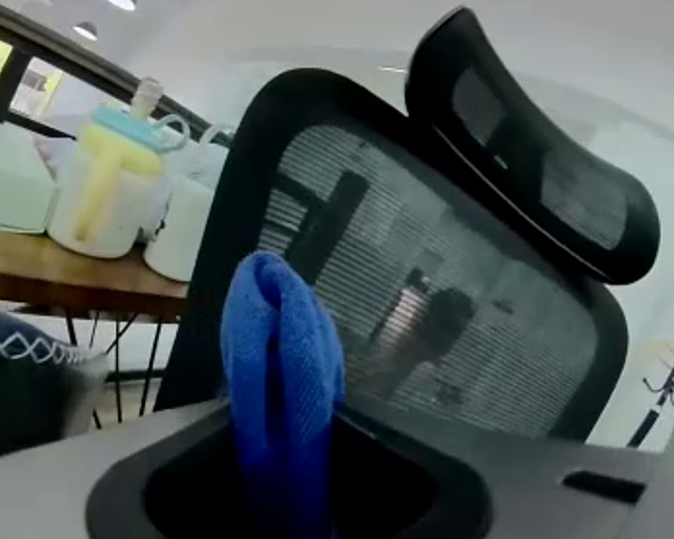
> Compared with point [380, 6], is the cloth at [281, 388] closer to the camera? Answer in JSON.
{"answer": true}
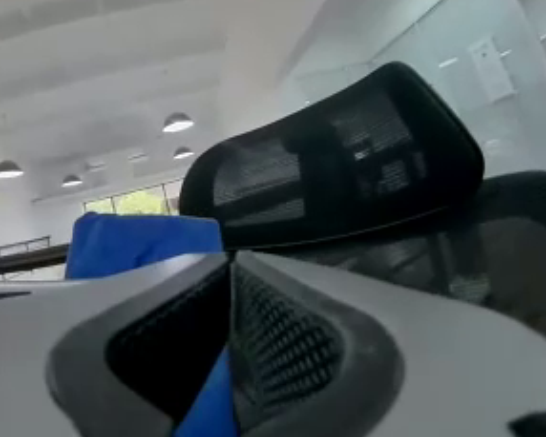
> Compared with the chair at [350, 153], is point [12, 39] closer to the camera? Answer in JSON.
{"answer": false}
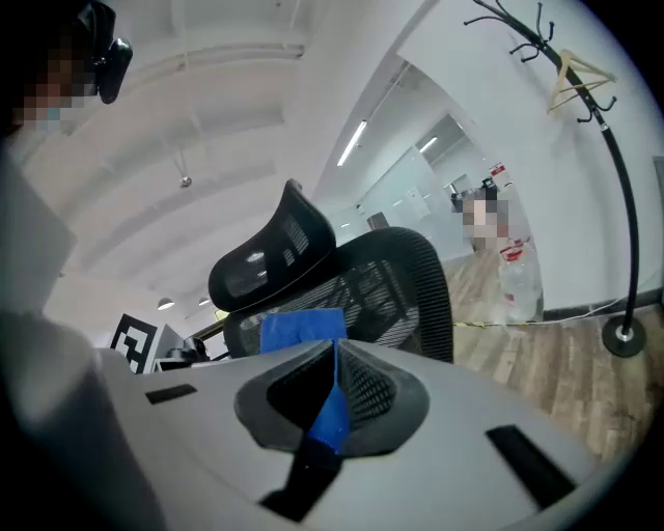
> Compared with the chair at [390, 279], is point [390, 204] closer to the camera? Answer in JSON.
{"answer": false}
